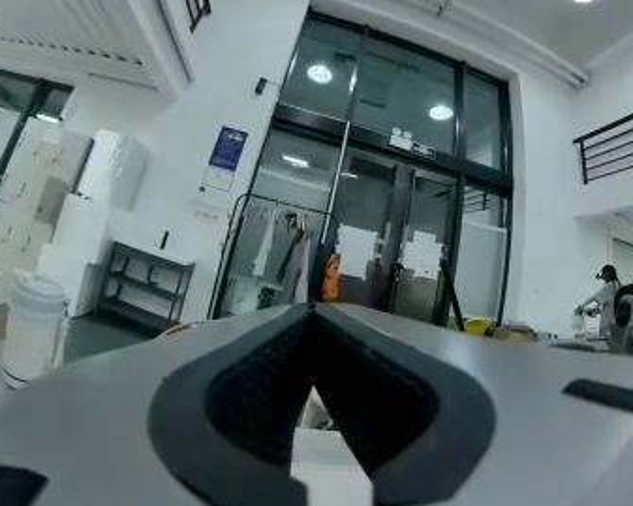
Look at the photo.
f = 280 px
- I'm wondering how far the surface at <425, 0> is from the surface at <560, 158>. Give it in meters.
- 3.18 m or so.
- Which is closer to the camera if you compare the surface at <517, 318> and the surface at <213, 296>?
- I'd say the surface at <213, 296>.
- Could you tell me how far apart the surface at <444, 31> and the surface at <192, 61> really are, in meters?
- ~3.58 m
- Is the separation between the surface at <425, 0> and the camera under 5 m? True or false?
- true
